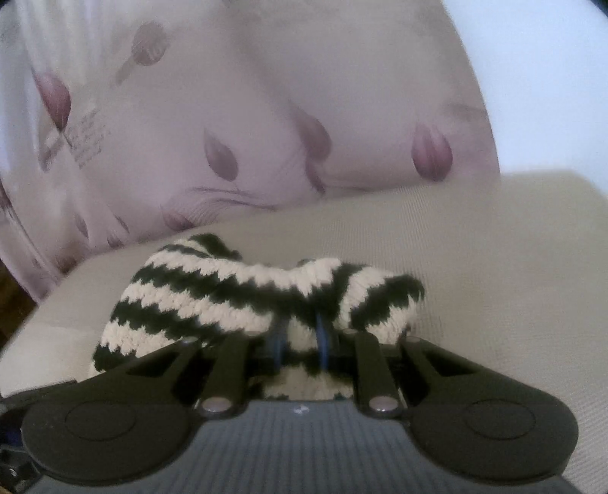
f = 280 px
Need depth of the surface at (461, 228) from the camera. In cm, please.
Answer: 22.2 cm.
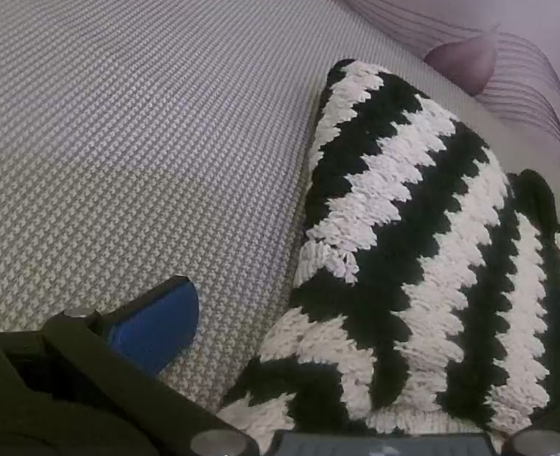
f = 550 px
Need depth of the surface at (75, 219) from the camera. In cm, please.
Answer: 15.4 cm.
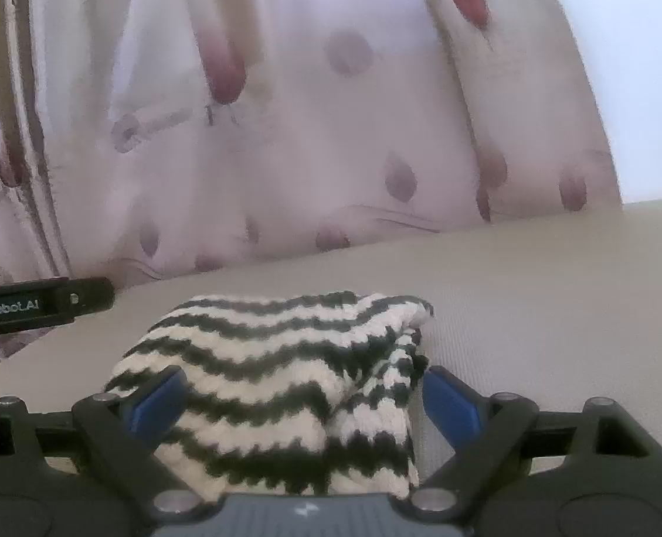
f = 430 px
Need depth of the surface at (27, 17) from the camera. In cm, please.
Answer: 63.3 cm.
